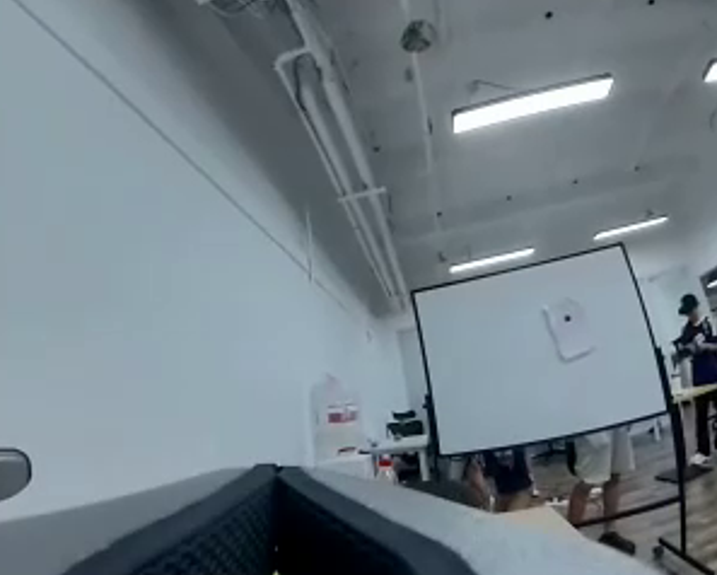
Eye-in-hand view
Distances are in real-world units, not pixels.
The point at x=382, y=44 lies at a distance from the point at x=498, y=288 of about 191.2 cm.
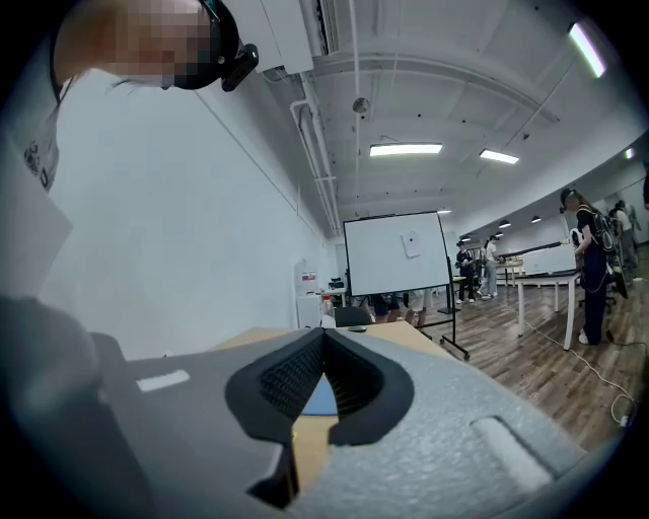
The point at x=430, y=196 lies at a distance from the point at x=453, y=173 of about 136.7 cm.
